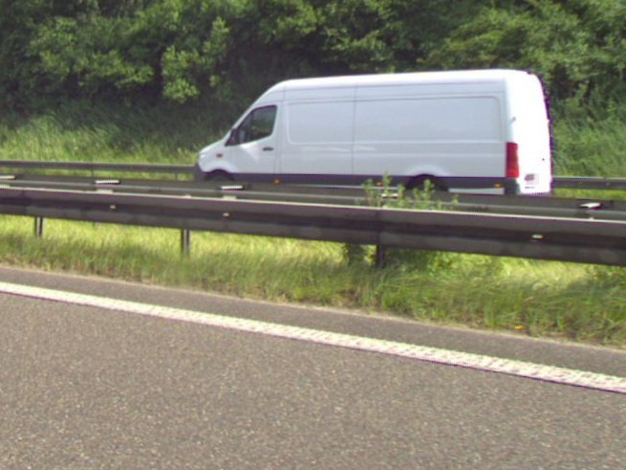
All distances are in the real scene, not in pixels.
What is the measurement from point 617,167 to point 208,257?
865 centimetres

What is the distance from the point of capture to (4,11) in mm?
45341

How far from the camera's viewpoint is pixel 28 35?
4590 centimetres

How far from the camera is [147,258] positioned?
8968 mm

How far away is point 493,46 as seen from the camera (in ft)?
113

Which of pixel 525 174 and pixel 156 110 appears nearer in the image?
pixel 525 174

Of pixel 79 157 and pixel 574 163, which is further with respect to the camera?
pixel 79 157

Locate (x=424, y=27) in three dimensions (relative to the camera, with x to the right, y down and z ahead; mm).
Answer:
(4187, -7737, 37907)

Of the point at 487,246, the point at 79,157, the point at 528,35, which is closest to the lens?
the point at 487,246

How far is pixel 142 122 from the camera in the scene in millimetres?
41728

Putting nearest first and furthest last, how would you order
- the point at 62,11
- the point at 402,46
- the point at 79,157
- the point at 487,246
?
the point at 487,246, the point at 402,46, the point at 79,157, the point at 62,11

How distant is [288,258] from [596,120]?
29.0 ft

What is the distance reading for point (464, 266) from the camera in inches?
322

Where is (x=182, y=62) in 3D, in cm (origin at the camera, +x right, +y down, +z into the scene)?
(-537, -687, 3926)

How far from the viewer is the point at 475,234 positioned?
7.66m

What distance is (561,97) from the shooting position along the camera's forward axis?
16.7 metres

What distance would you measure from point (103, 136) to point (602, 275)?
3592 centimetres

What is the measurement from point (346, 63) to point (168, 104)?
32.0 feet

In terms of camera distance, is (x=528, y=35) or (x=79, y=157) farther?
(x=79, y=157)

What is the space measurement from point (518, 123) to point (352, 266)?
918cm

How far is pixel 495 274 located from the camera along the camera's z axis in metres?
8.05

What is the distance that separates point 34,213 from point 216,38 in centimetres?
3073

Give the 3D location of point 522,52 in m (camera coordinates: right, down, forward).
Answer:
(6.82, -6.00, 34.01)
